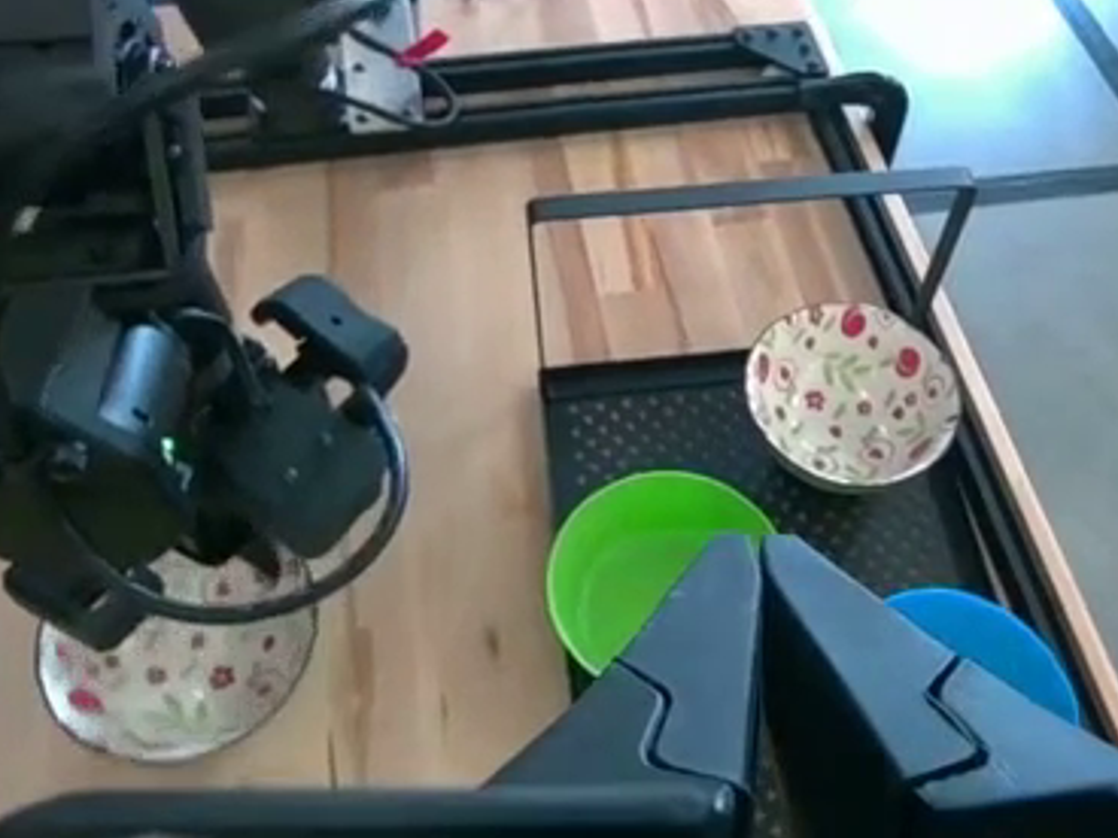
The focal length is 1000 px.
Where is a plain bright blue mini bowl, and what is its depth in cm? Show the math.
Pixel: (964, 620)
Endpoints: (913, 589), (1075, 690)
Size in the image = sqrt((1075 - 913)^2 + (690 - 589)^2) = 191 px
True size ≈ 8.7 cm
Distance = focal length * true size / size in the image = 1000 * 8.7 / 191 = 45.5 cm
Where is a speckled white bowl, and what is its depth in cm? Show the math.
Pixel: (849, 381)
Endpoints: (756, 419), (953, 370)
Size in the image = sqrt((953 - 756)^2 + (419 - 370)^2) = 203 px
True size ≈ 11.5 cm
Distance = focal length * true size / size in the image = 1000 * 11.5 / 203 = 56.7 cm
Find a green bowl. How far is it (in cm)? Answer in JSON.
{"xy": [633, 535], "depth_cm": 53.3}
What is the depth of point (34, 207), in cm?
30.2
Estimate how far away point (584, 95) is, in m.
0.740
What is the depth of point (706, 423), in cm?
59.0
